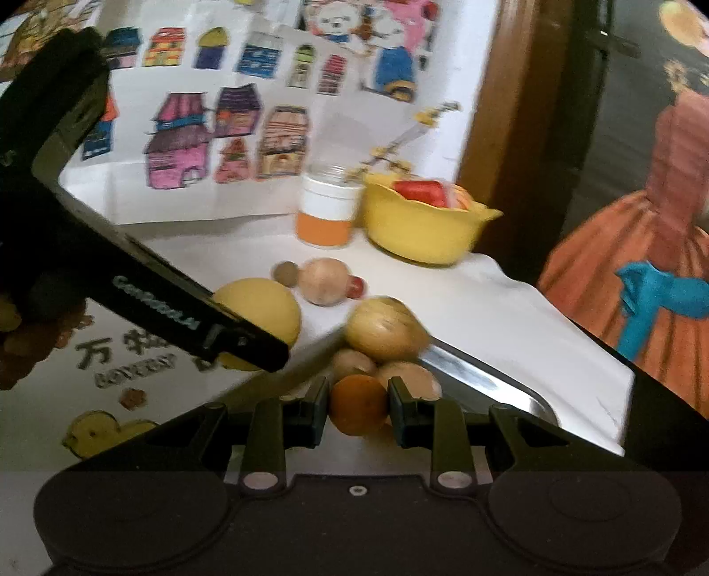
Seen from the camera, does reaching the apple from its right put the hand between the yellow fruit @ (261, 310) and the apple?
no
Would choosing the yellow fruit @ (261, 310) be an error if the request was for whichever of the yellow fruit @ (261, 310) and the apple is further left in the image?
no
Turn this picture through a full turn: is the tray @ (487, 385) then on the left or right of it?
right
